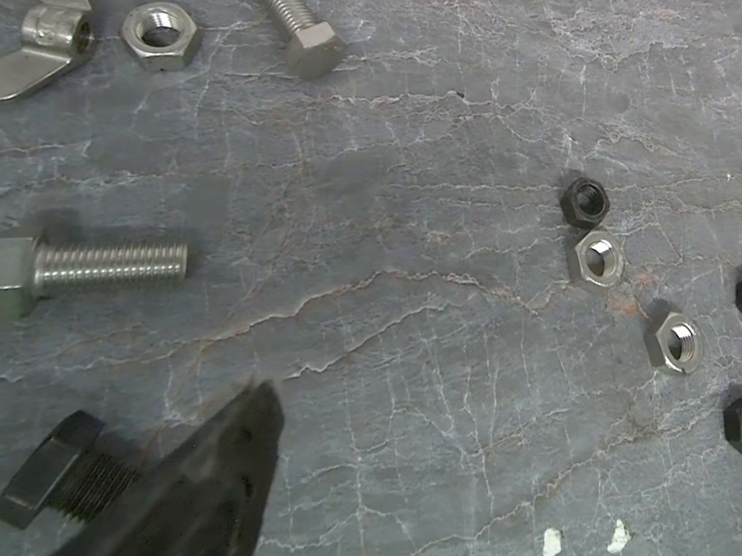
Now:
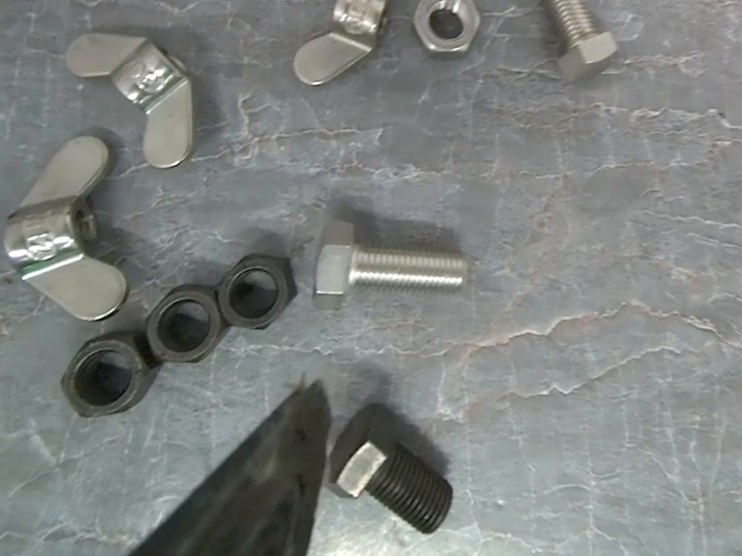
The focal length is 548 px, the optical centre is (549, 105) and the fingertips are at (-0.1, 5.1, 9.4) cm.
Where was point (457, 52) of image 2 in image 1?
[172, 59]
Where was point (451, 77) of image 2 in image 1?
[172, 86]
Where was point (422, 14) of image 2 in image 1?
[131, 27]
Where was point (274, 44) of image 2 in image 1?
out of view
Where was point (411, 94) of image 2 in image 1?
[125, 105]
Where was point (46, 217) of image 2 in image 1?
out of view
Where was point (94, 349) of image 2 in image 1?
out of view
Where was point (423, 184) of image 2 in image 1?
[141, 188]
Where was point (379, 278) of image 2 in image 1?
[74, 275]
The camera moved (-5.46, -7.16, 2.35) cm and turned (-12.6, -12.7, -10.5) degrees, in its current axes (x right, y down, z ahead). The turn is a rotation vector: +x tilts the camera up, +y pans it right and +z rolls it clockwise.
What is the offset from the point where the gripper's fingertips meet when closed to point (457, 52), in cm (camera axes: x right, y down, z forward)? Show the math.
In image 1: (172, 59)
Lens distortion: small
Without the rotation = (172, 59) rotated by (12.6, 12.7, 10.5) degrees = (339, -108)
Shift in y = -108 - 52 = -160 px
Pixels from centre = -108 - 105 = -213 px
Depth = (focal length * move down - pixels from centre * move ahead) / shift = (548 * (-7.16) - (-213) * 2.35) / (-160) = (-3923.68 - (-500.55)) / (-160) = -3423.13 / (-160) = 21.4 cm
Right of the camera ≈ -3.6 cm
Down from the camera ≈ -1.9 cm
From the fingertips = (right, down, depth) - fingertips = (-3.6, -1.9, 21.4) - (-0.1, 5.1, 9.4) = (-3.5, -7.0, 12.0) cm
Between the fingers? no
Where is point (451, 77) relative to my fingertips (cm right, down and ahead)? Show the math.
In image 1: (172, 86)
Lens distortion: small
Without the rotation = (172, 86) rotated by (12.6, 12.7, 10.5) degrees = (337, -82)
Shift in y = -82 - 77 = -159 px
Pixels from centre = -82 - 105 = -187 px
Depth = (focal length * move down - pixels from centre * move ahead) / shift = (548 * (-7.16) - (-187) * 2.35) / (-159) = (-3923.68 - (-439.45)) / (-159) = -3484.23 / (-159) = 21.9 cm
Right of the camera = (x - centre x) * depth / focal length = (451 - 549) * 21.9 / 548 = -3.9 cm
Down from the camera = (y - centre y) * depth / focal length = (77 - 105) * 21.9 / 548 = -1.1 cm
From the fingertips = (right, down, depth) - fingertips = (-3.9, -1.1, 21.9) - (-0.1, 5.1, 9.4) = (-3.8, -6.2, 12.5) cm
Between the fingers? no
